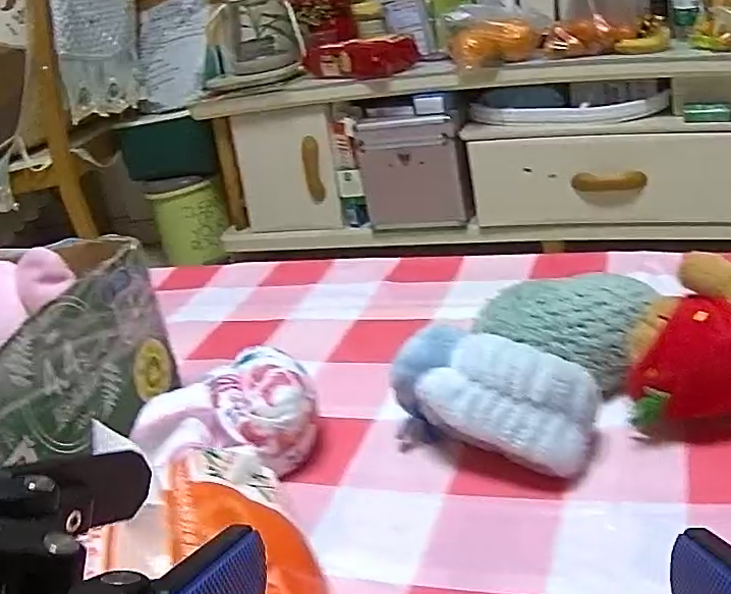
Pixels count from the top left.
Is the spot at pixel (x=621, y=432) less than 0.5 m away from where the picture was taken? Answer yes or no.
Answer: Yes
What distance is the spot at pixel (x=137, y=82) from the camera at in m?
Answer: Roughly 1.76 m from the viewpoint.
Could you tell me how far apart the spot at pixel (x=661, y=132) and the spot at pixel (x=228, y=375) really are in m?
Answer: It comes to 1.08 m.
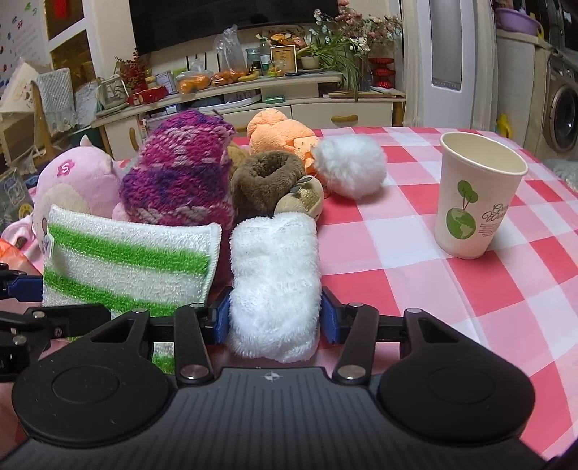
Is the spot at pixel (x=474, y=107) less than 2.2 m away from where the picture was taken? Answer yes or no.
Answer: Yes
What distance is the spot at pixel (x=289, y=342) from the camera at in m?
Answer: Roughly 0.11 m from the viewpoint.
Could you tell me how far apart the spot at pixel (x=474, y=107) and the spot at pixel (x=289, y=342) really are in m?
Answer: It comes to 1.39 m.
